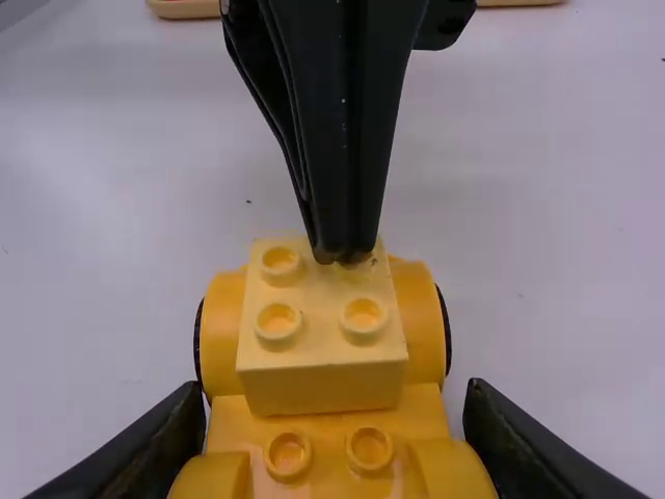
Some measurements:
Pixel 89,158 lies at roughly 20.0 centimetres from the camera.
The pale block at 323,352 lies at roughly 7.3 centimetres from the camera.
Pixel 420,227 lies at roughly 15.9 centimetres from the camera.
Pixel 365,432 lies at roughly 8.0 centimetres from the camera.
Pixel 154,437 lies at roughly 6.9 centimetres from the camera.
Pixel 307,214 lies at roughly 8.2 centimetres from the camera.
